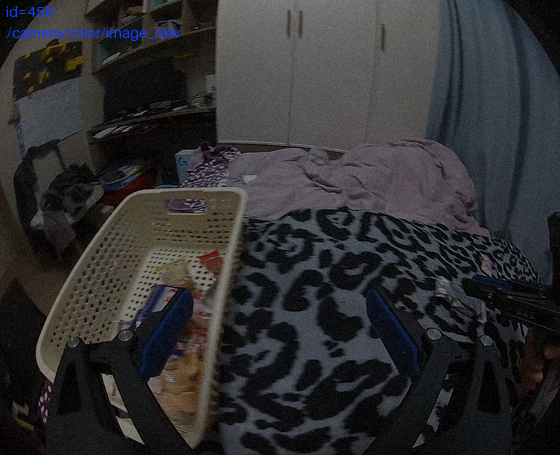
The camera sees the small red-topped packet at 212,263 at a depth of 11.9 inches.
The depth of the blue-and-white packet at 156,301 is 7.5 inches.
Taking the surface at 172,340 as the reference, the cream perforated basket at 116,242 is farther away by 6.2 inches.
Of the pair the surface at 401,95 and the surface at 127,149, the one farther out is the surface at 127,149.
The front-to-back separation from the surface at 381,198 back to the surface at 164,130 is 25.1 inches.
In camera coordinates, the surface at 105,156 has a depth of 63.1 inches.
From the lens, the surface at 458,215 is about 27.1 inches away.
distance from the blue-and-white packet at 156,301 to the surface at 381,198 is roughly 30.0 inches
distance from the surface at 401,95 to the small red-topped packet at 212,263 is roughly 50.9 inches
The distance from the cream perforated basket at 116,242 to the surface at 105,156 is 87.1 inches.
